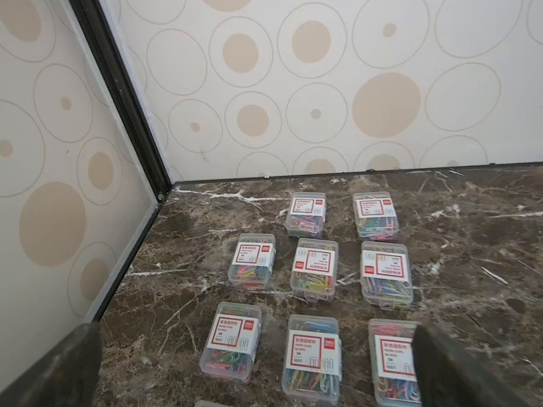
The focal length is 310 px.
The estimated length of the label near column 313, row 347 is 0.050 m.
